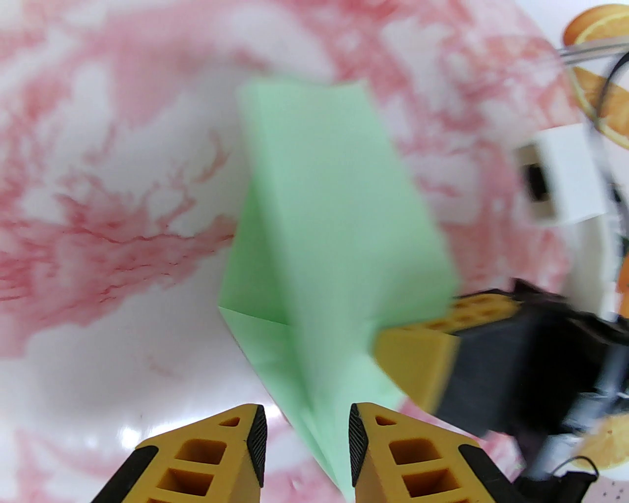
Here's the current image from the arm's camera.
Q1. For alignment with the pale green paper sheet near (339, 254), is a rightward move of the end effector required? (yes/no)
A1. Yes.

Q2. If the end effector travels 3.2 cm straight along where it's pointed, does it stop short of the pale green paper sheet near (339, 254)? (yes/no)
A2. Yes.

